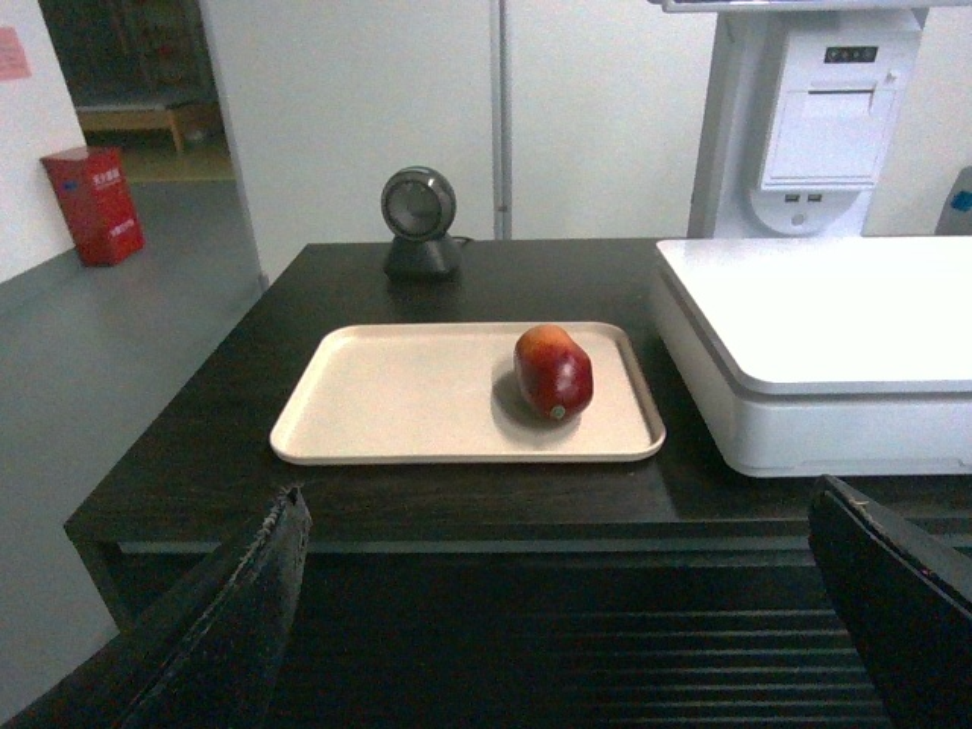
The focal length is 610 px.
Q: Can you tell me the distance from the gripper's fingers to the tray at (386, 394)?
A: Around 44.6 centimeters, I'd say.
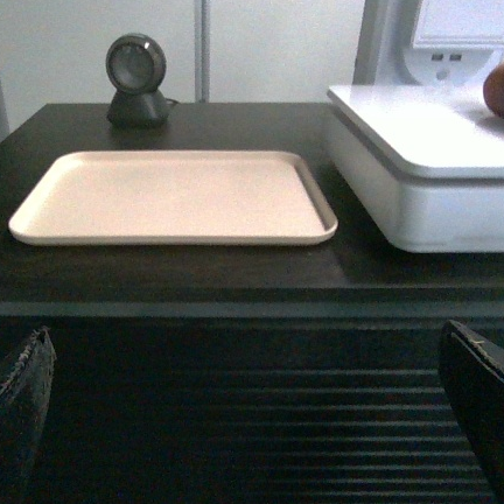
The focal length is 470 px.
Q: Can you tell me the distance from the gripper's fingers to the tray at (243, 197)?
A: Around 40.4 centimeters, I'd say.
